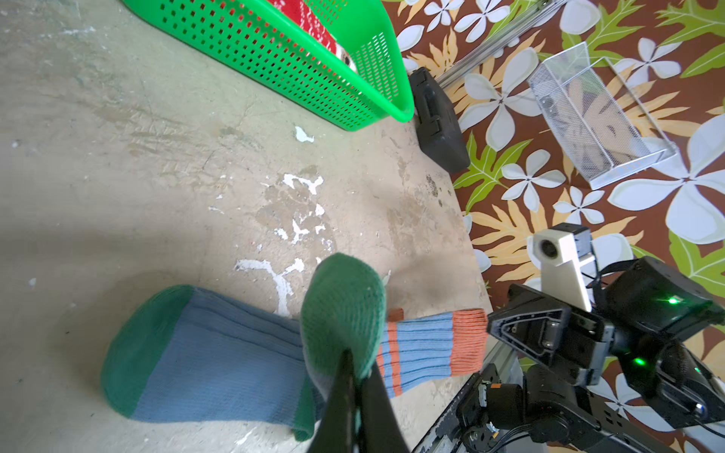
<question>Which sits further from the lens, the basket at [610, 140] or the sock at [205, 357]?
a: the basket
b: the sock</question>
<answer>a</answer>
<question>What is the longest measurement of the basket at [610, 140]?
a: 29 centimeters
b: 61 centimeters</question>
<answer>a</answer>
